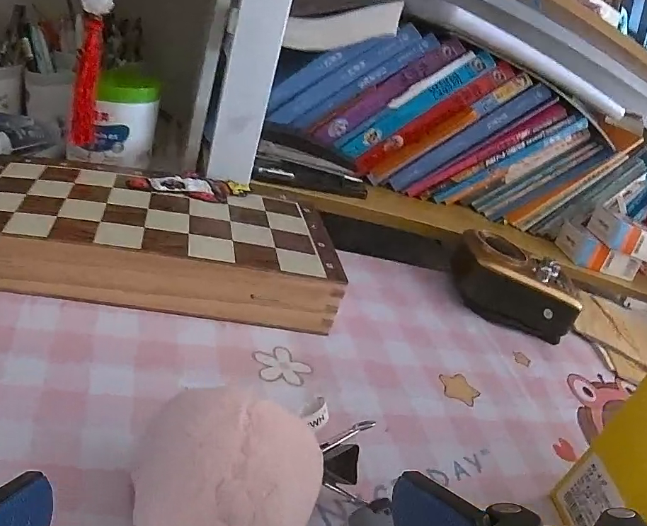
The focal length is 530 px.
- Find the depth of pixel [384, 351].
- Relative to the camera, pixel [384, 351] sits at a depth of 15.6 inches.
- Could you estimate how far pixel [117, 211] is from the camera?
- The estimated depth of pixel [117, 211] from the camera is 14.2 inches.
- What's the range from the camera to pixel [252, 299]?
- The distance between the lens and pixel [252, 299] is 14.1 inches.
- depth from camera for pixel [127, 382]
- The depth of pixel [127, 382] is 11.1 inches.
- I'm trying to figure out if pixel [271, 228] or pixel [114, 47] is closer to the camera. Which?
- Looking at pixel [271, 228] and pixel [114, 47], the camera sits closer to pixel [271, 228].
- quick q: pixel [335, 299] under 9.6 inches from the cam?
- no
